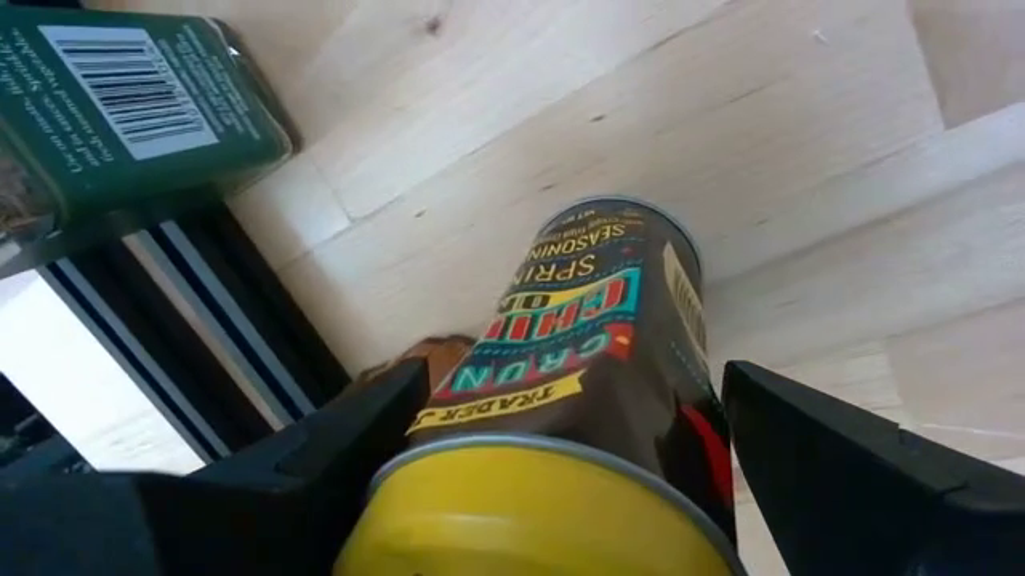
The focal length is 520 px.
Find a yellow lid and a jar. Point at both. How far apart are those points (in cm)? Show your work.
Yellow lid: at (537, 512), depth ≈ 5.4 cm
Jar: at (572, 384), depth ≈ 6.9 cm
Gap in the image plane ≈ 1.2 cm
Depth gap = 6.9 − 5.4 = 1.5 cm
Total distance = √(gap in the image plane² + depth gap²) = √(1.2² + 1.5²) = 1.9 cm
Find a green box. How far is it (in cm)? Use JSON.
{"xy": [130, 111], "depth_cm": 11.0}
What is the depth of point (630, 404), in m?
0.069
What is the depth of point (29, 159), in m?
0.092
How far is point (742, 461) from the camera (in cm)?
9.7
